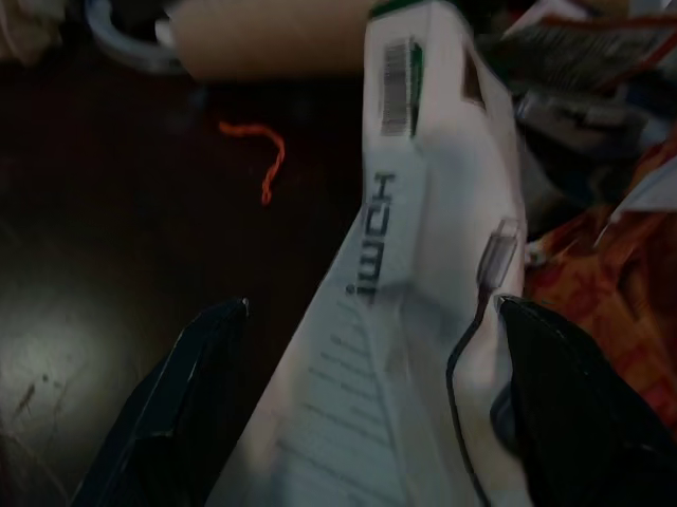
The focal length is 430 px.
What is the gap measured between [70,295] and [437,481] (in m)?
0.122

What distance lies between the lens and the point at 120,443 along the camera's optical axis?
0.064 meters

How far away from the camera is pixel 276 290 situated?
0.140m

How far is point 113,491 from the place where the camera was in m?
0.061

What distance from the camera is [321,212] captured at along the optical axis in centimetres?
15.7

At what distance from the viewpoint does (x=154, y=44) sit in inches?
7.91

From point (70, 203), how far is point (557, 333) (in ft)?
0.527

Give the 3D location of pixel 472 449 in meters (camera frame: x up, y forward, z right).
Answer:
(-0.048, 0.102, 0.032)

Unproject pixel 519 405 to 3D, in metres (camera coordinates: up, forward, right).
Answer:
(-0.035, 0.096, 0.040)

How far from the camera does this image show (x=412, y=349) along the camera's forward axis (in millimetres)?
105

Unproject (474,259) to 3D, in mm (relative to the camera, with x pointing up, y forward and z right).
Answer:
(-3, 113, 36)

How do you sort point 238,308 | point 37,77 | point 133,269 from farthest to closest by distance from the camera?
point 37,77, point 133,269, point 238,308

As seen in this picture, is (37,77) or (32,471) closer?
(32,471)

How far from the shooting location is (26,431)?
11.7cm

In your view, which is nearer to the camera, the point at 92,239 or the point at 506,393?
the point at 506,393

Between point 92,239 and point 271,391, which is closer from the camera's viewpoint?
point 271,391

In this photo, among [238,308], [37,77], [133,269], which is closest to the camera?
[238,308]

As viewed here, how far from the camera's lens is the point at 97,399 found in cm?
12.2

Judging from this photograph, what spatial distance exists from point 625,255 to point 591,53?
78mm

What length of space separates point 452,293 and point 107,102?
0.535ft

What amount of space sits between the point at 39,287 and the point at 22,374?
28mm

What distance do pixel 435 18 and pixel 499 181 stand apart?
5.5 cm

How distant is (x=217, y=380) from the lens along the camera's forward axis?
84 mm
